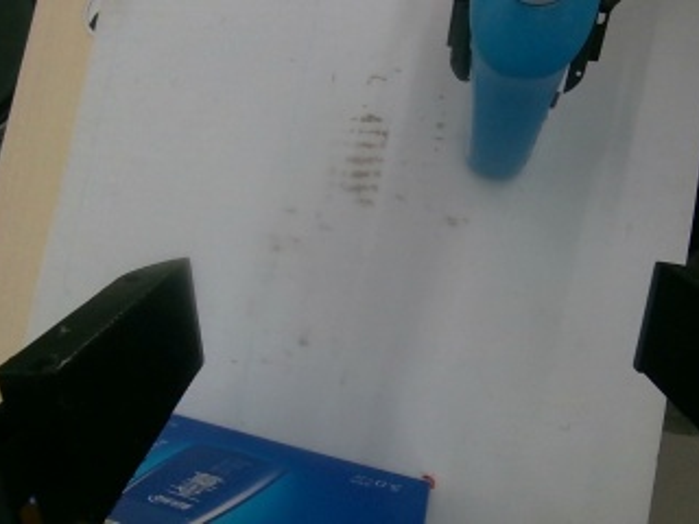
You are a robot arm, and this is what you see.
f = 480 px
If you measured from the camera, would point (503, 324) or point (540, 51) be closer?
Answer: Point (540, 51) sits closer.
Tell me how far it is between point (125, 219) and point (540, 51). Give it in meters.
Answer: 0.349 m
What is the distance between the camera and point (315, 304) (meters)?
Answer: 0.366 m.
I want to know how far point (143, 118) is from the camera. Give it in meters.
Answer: It's roughly 0.416 m from the lens.
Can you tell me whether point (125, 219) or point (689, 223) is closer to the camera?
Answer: Closer: point (689, 223)
